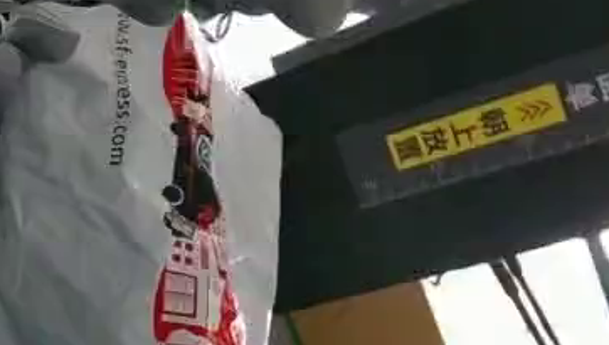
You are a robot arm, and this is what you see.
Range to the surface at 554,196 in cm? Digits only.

38.5

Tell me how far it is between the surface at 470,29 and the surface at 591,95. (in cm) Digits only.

6.4

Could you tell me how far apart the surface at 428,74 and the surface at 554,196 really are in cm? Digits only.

8.6

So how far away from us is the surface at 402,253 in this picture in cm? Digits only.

40.3

